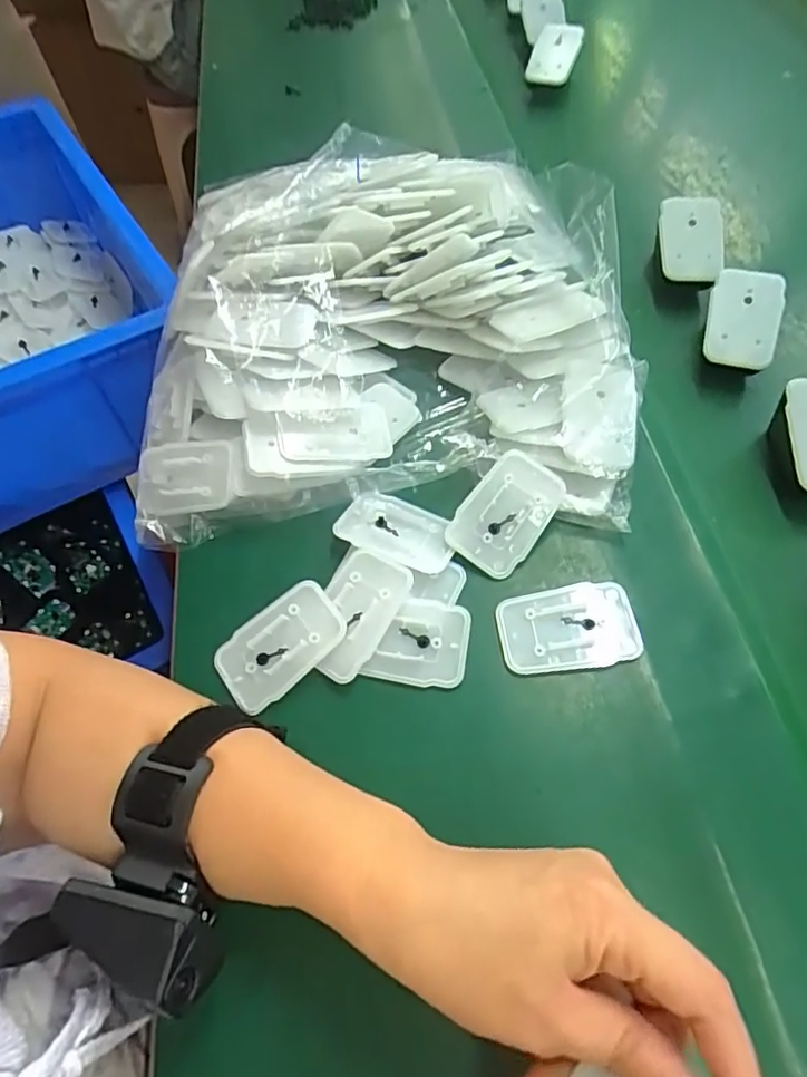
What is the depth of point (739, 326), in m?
0.40
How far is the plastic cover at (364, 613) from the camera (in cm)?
32.9
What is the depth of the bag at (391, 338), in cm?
40.0
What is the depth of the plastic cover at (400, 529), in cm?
35.7
